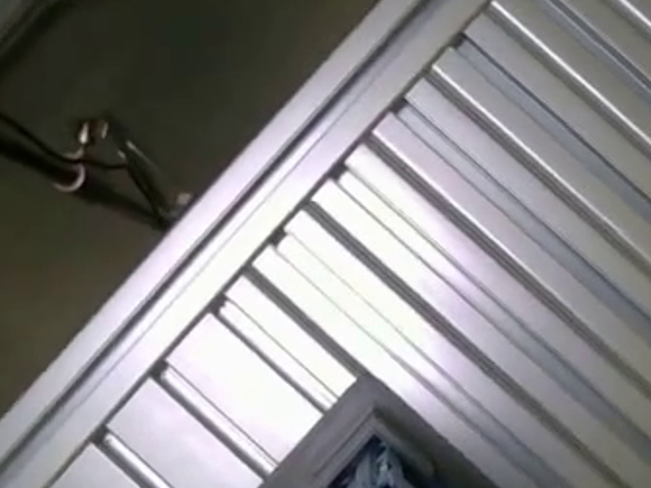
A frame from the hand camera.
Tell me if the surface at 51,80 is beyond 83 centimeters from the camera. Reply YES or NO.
YES
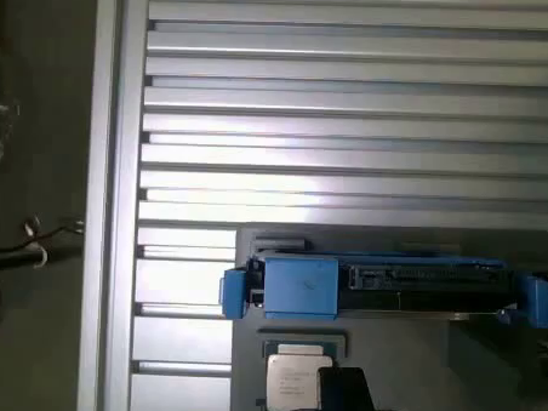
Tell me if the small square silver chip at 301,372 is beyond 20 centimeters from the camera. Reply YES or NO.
YES
